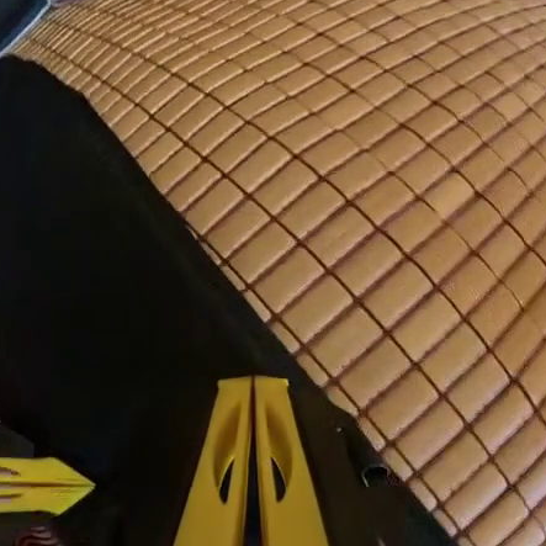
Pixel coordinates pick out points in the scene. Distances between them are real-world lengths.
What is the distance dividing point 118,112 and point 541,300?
34.7cm

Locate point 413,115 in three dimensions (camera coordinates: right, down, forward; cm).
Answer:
(10.3, -12.2, 24.5)

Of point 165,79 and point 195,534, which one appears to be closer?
point 195,534

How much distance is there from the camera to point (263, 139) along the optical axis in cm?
24.6

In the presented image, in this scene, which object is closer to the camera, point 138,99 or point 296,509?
point 296,509

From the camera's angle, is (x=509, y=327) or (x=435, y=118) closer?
(x=509, y=327)

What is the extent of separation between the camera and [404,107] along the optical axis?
0.25m

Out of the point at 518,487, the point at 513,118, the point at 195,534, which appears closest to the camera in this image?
the point at 195,534

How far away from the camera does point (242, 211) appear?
0.742 ft

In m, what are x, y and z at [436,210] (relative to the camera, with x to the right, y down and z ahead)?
(0.103, -0.044, 0.213)

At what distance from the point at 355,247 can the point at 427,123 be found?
121 millimetres

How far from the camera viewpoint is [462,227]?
20.6 centimetres

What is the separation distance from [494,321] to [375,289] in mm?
74

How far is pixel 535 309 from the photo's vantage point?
0.596 feet

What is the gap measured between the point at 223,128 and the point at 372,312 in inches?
6.69

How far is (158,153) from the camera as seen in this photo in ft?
0.84

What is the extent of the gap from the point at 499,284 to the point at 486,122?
13.6 cm

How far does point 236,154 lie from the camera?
0.24 meters

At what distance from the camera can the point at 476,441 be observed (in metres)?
0.16

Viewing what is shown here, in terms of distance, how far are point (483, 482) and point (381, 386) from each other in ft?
0.27

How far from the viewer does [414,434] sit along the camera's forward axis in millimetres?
164

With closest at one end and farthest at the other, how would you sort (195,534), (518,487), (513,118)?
(195,534), (518,487), (513,118)

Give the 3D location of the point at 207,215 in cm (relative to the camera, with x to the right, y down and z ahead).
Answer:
(-4.2, -3.9, 22.8)
